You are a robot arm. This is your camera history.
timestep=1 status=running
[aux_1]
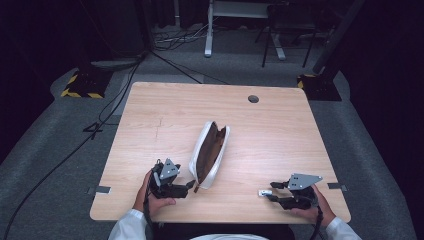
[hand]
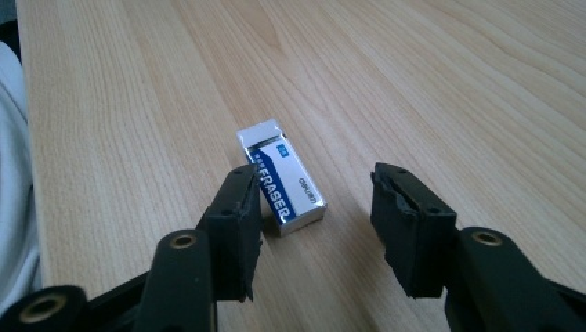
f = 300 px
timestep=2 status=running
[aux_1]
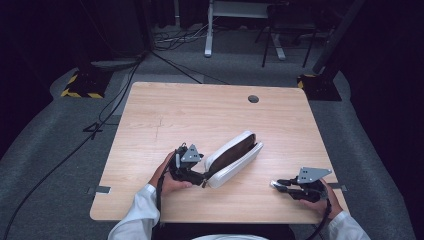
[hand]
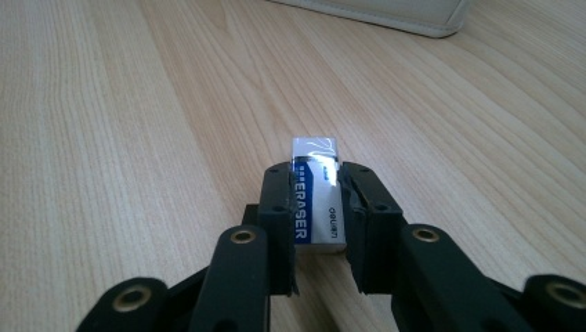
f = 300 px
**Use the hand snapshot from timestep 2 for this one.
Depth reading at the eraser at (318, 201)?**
8.8 centimetres

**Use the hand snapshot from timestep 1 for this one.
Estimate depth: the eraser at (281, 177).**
9.3 centimetres

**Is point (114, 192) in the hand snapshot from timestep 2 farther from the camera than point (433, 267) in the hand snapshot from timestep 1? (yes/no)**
yes

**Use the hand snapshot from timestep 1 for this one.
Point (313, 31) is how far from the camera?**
16.7 centimetres

